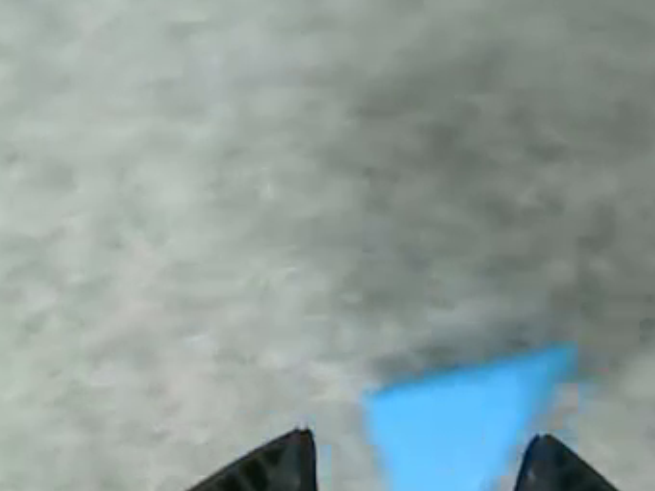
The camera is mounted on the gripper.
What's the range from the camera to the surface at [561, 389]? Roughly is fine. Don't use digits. one hundred thirty-seven millimetres
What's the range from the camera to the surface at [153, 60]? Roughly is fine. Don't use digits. one hundred fifty-three millimetres
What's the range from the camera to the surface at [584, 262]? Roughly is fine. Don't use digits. one hundred thirty-four millimetres
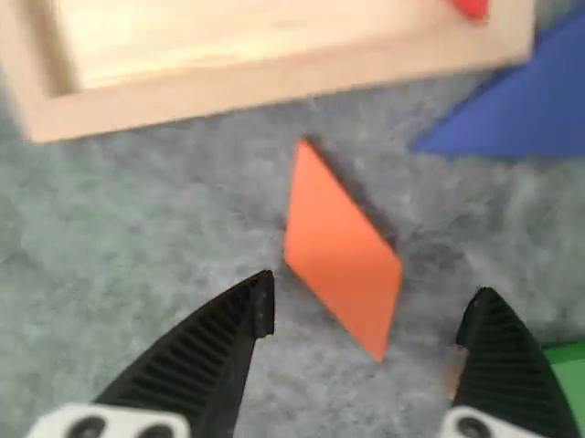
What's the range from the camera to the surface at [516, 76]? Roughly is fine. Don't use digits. one hundred three millimetres
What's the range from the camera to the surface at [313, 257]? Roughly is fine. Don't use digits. one hundred twenty-two millimetres
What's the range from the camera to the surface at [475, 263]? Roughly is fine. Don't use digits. one hundred thirty-one millimetres
